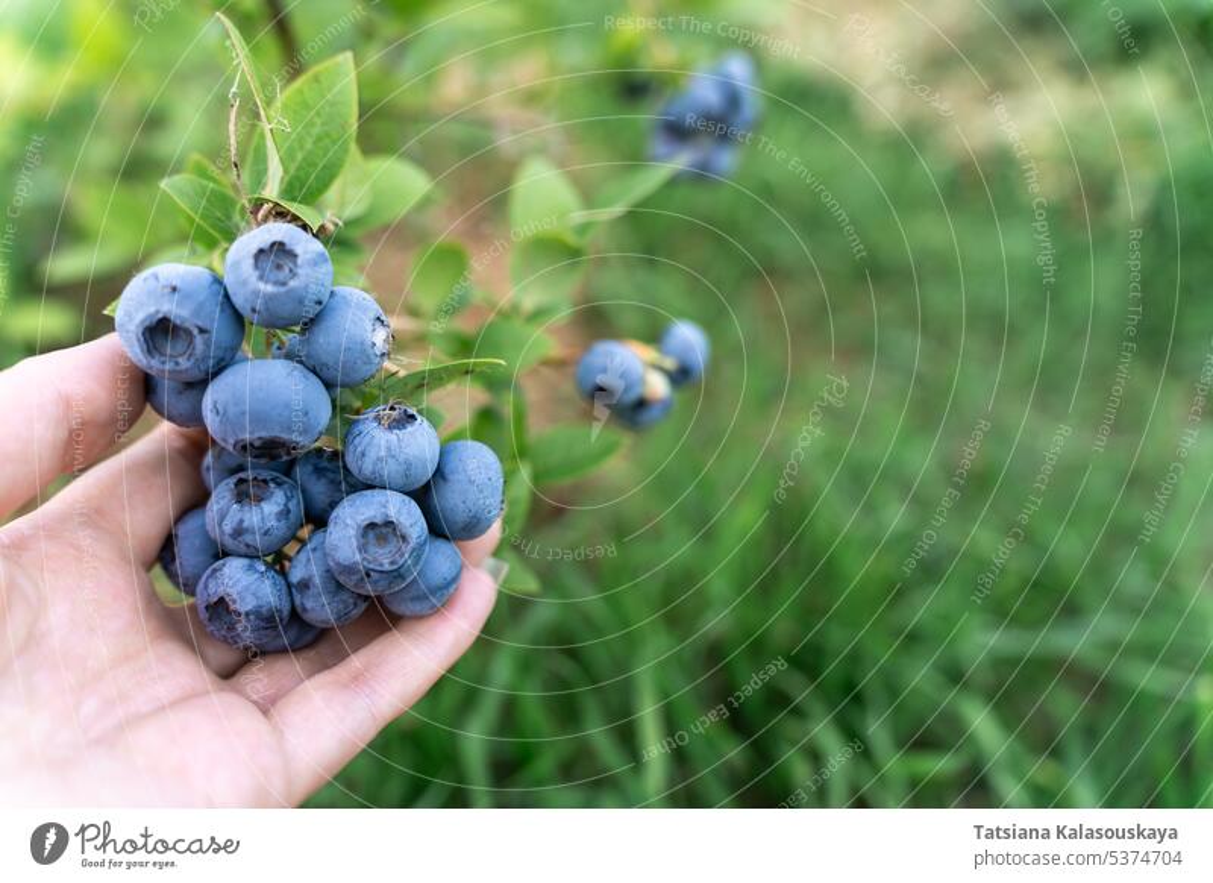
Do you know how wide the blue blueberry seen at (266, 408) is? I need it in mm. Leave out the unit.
18
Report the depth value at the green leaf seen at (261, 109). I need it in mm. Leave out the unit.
200
